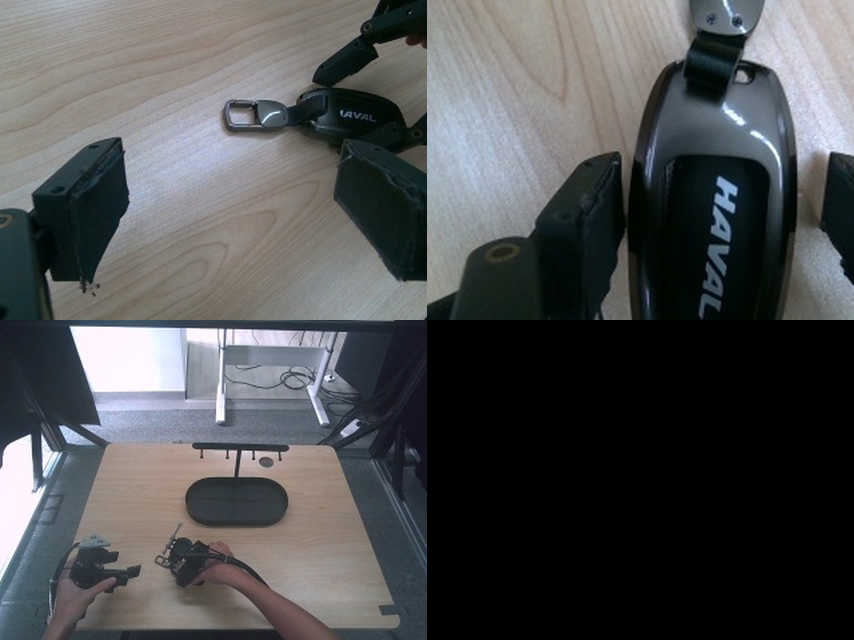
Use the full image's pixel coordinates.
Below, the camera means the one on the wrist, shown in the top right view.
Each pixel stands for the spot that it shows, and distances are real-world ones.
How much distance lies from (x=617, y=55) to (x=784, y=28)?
4.9 centimetres

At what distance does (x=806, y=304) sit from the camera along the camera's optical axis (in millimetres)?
101

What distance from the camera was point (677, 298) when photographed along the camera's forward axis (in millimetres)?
84

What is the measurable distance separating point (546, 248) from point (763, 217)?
45mm

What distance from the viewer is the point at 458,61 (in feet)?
0.383

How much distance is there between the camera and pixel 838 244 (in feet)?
0.263

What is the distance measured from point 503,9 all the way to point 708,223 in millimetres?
86

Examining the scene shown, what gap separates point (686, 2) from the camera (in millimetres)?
107

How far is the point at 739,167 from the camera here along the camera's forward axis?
0.079 metres

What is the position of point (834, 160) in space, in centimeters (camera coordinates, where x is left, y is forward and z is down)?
(-4.5, 8.1, 0.0)

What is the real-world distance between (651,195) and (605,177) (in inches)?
0.42

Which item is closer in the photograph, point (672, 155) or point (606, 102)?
point (672, 155)

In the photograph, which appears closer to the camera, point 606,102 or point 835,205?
point 835,205

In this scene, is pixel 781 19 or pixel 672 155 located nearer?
pixel 672 155

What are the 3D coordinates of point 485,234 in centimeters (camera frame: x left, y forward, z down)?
(4.5, 11.6, 2.2)

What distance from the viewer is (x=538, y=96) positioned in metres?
0.113

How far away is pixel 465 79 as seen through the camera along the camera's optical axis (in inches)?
4.59
